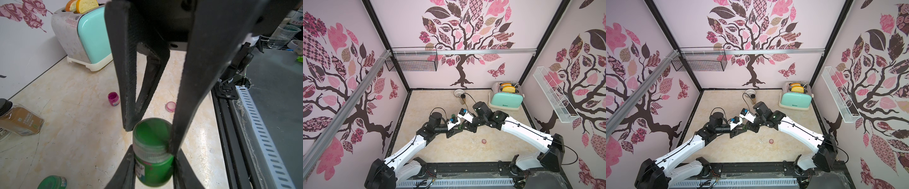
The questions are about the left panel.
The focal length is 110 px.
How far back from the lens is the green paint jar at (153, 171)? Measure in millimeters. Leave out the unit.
71
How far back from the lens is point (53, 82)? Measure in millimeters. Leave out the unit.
428
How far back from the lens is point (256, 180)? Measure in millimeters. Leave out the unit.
232
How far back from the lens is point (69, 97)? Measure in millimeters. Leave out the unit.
378
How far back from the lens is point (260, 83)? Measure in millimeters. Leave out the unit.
415
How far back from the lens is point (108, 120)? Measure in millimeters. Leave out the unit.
319
